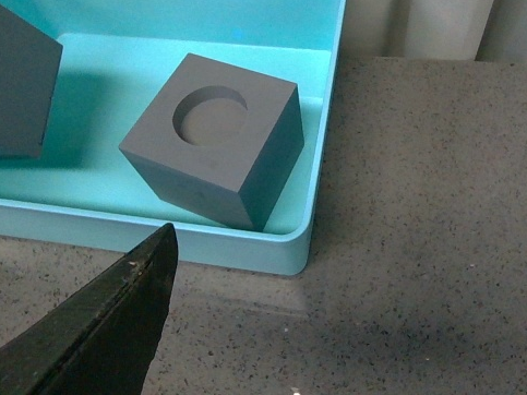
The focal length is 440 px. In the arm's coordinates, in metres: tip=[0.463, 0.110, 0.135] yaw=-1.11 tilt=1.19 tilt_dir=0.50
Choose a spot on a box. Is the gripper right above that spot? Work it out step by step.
Box: at (128, 10)
Where the gripper would land: (352, 386)
Error right in the image ≈ -0.202 m
Error up in the image ≈ 0.308 m
Image right, in the arm's axes = (cos(yaw), sin(yaw)) = (cos(-1.11), sin(-1.11)) = (0.445, -0.896)
Image up, in the arm's axes = (-sin(yaw), cos(yaw)) = (0.896, 0.445)
Move = error right × image right + error up × image up = -0.202 × (0.445, -0.896) + 0.308 × (0.896, 0.445) = (0.186, 0.318) m
Target = tip + move = (0.463, 0.110) + (0.186, 0.318) = (0.649, 0.428) m
Length of the move = √(0.186² + 0.318²) = 0.368 m
Lined up (within 0.02 m)? 0.368 ≥ 0.02, so no
